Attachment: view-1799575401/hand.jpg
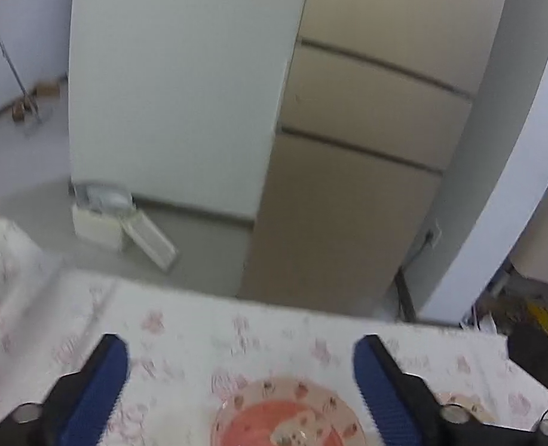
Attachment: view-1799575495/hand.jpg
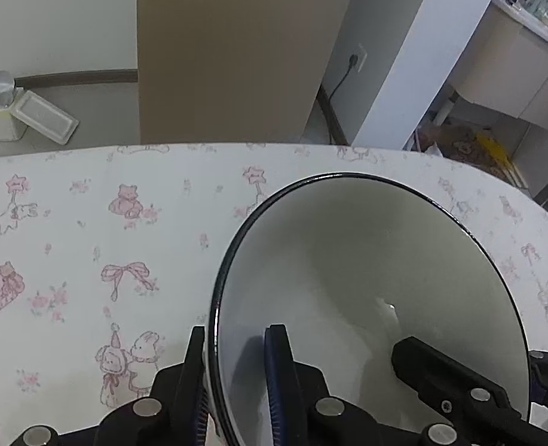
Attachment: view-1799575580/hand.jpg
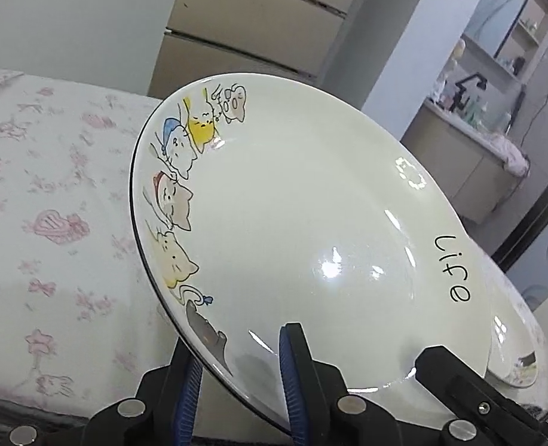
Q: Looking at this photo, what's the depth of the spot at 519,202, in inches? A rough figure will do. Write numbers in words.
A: Seventy-one inches
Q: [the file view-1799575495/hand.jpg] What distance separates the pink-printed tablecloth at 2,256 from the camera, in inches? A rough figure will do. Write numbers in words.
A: Eight inches
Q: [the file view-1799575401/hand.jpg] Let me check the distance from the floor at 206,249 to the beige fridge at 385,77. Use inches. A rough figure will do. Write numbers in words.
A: Forty-one inches
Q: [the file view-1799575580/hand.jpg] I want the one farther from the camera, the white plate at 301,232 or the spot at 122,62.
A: The spot at 122,62
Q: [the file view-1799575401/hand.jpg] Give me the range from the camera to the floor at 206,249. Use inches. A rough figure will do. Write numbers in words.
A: Sixty-three inches
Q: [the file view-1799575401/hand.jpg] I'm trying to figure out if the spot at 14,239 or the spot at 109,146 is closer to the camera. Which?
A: The spot at 14,239
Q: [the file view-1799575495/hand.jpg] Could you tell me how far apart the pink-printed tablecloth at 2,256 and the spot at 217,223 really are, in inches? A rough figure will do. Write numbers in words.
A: Six inches
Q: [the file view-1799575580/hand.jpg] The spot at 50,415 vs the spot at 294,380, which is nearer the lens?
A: The spot at 294,380
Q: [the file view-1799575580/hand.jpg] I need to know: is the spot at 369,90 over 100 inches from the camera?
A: No
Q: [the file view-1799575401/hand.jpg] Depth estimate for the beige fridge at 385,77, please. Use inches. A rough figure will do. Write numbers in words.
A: Thirty-four inches
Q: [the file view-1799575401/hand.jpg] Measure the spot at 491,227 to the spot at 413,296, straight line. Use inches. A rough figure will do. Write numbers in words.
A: Twenty inches
